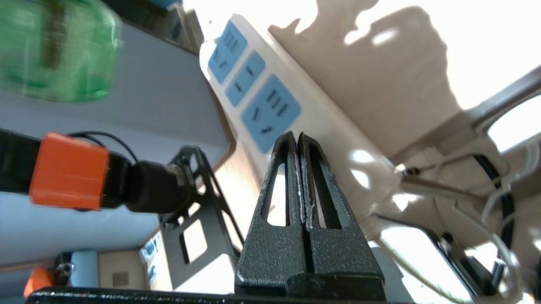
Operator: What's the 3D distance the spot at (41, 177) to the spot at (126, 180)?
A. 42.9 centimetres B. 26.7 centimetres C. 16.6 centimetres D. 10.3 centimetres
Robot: D.
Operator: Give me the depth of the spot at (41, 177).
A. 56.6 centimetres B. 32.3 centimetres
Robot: B.
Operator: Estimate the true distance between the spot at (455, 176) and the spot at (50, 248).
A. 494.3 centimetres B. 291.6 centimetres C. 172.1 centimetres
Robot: C.
